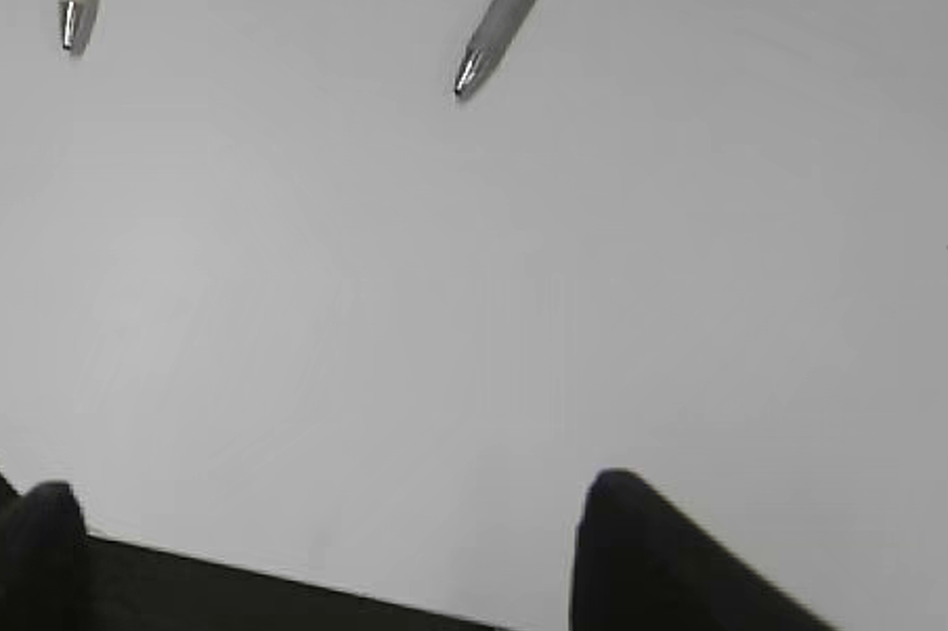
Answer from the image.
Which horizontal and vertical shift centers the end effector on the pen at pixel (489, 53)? 2.4 inches to the right and 0.6 inches up.
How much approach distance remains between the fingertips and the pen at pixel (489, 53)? 10.8 inches.
